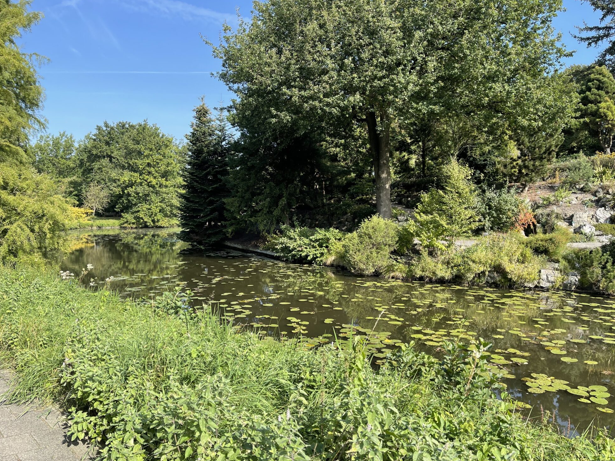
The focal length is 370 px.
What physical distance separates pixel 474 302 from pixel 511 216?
626 cm

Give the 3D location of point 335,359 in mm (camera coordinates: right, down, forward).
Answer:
(234, 1070, 3100)

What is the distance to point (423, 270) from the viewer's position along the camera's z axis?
11.6m

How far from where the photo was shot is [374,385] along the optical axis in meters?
2.30

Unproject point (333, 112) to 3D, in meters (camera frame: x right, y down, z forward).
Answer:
(0.92, -4.13, 13.18)

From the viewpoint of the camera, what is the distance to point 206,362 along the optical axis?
3.34 meters

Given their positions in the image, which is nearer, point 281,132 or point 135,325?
point 135,325

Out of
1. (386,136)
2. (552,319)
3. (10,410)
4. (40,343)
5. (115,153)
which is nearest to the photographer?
(10,410)

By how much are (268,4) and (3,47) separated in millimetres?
10780

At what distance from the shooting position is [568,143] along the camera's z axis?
2190 centimetres

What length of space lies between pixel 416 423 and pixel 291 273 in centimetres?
1094

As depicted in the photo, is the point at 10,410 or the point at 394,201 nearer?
the point at 10,410

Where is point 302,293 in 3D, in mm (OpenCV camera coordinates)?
(-121, 1644, 9775)

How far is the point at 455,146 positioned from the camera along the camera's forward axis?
17.9 m

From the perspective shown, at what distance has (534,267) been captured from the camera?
10.4 metres

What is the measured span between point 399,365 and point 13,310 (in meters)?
4.75

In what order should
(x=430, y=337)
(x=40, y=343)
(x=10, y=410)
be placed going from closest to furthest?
(x=10, y=410) → (x=40, y=343) → (x=430, y=337)

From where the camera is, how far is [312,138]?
19.0 m

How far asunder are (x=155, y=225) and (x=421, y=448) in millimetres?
46758

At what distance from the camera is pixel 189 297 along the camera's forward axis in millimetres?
6136

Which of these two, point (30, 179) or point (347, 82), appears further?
point (347, 82)

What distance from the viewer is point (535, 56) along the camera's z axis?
14357 millimetres

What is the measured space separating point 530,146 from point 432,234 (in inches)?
340
